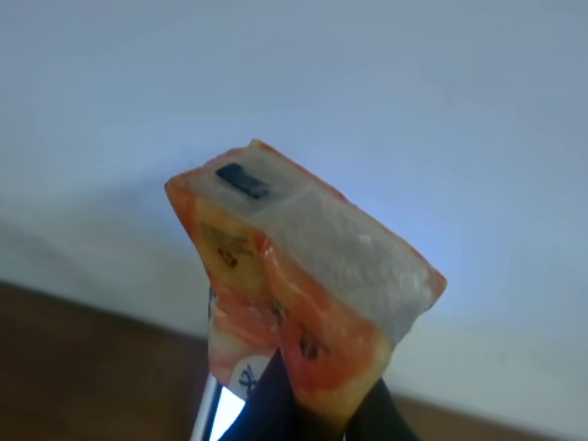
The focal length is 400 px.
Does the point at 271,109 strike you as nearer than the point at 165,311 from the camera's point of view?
Yes

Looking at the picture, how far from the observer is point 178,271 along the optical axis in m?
0.364

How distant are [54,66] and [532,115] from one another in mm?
286

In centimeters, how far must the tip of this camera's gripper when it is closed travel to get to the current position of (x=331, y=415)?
2.7

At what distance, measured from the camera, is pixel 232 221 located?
8.2cm

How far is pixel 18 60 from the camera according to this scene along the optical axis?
266mm

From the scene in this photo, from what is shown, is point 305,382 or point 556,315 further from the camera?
point 556,315

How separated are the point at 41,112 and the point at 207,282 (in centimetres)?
18.2

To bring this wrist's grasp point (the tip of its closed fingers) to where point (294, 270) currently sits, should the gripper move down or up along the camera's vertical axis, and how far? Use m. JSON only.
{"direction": "up", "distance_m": 0.026}

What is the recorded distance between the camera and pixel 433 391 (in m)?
0.369

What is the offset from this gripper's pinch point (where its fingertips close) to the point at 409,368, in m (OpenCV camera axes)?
(0.100, 0.100, 0.261)

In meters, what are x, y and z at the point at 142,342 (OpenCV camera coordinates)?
(-0.152, 0.123, 0.409)

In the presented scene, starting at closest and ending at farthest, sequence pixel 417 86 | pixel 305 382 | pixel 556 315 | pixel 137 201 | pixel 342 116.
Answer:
pixel 305 382 → pixel 417 86 → pixel 342 116 → pixel 556 315 → pixel 137 201

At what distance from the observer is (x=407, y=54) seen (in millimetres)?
193

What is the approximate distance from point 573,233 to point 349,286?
221mm

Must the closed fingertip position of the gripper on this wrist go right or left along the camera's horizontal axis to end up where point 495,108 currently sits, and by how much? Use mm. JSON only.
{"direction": "right", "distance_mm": 98}

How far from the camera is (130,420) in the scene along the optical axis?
35.1cm

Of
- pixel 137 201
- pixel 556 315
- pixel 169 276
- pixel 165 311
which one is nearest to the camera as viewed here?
pixel 556 315

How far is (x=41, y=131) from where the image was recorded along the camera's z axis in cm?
30.4

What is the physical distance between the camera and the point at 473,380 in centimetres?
34.1

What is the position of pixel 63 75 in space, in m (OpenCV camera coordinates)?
(-0.149, -0.094, 0.264)

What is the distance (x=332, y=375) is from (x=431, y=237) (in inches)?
8.31

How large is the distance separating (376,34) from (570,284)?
0.203 metres

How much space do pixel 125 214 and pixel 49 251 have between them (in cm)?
13.0

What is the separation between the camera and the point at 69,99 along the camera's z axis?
0.275 m

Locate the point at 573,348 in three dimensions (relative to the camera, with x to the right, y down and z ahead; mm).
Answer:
(209, 96, 283)

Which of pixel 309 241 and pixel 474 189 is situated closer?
pixel 309 241
